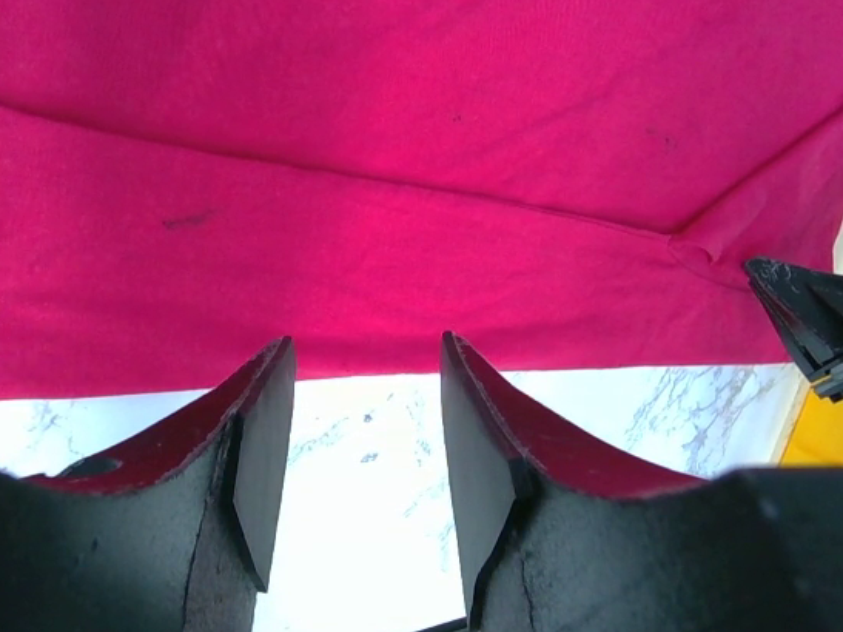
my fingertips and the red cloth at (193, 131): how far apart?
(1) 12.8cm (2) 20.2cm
(1)
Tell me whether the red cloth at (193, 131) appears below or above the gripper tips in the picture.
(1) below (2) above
(2)
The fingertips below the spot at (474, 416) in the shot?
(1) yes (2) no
(2)
